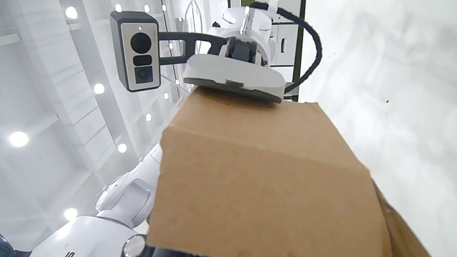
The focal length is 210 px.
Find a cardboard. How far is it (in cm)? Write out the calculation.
Pixel: (257, 182)
Opposite edges: (160, 167), (376, 197)
Size in the image = √((376 − 160)² + (197 − 167)²) = 218 px
Physical size ≈ 7.9 cm
Depth = focal length × physical size ÷ size in the image = 210 × 7.9 ÷ 218 = 7.6 cm
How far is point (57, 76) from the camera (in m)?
3.55
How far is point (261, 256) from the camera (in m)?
0.06
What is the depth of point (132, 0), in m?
4.99
